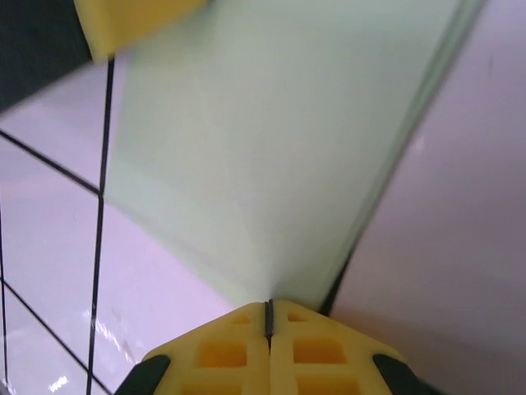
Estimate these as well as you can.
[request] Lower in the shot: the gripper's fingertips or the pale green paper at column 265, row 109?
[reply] the gripper's fingertips
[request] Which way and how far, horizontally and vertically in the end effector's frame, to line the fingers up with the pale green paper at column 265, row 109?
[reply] left: 0.001 m, then up: 0.056 m
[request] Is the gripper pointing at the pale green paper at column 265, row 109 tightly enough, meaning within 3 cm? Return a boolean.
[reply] false
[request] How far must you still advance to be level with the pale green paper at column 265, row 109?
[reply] 0.020 m
